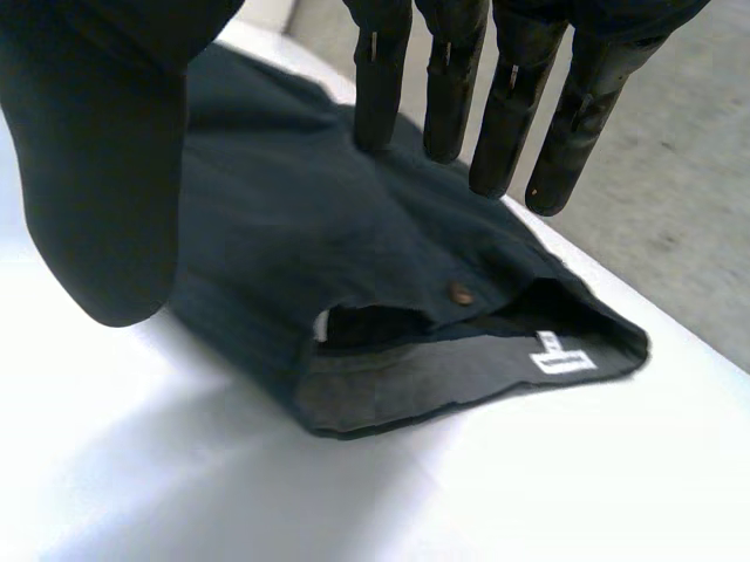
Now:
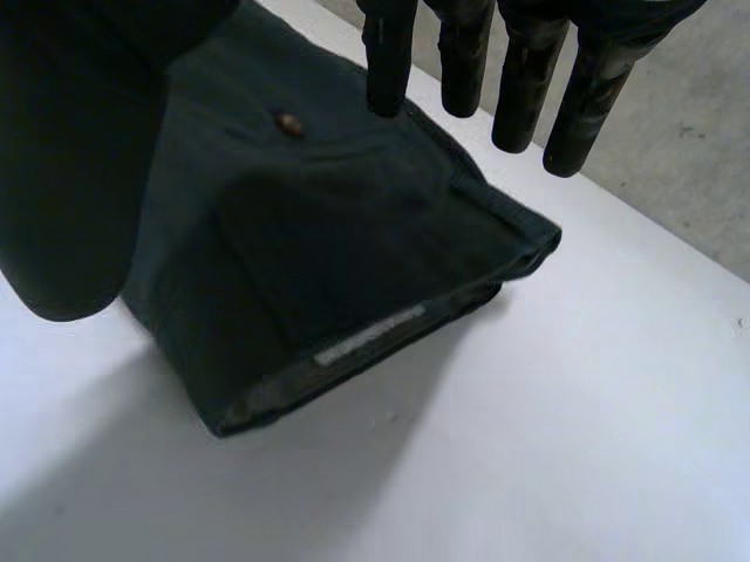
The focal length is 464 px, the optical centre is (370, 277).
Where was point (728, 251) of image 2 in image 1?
out of view
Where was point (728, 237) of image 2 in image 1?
out of view
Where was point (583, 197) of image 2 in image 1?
[728, 384]
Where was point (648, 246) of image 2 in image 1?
out of view
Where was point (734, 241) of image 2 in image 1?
out of view
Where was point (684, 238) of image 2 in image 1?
out of view
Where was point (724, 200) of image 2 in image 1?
out of view
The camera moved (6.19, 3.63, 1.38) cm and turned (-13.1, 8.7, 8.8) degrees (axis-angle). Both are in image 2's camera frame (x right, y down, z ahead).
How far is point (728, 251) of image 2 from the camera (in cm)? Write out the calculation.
In image 1: out of view, so can't triangulate
Estimated depth ≈ 58.5 cm
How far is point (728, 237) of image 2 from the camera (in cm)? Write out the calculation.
In image 1: out of view, so can't triangulate
Estimated depth ≈ 57.9 cm
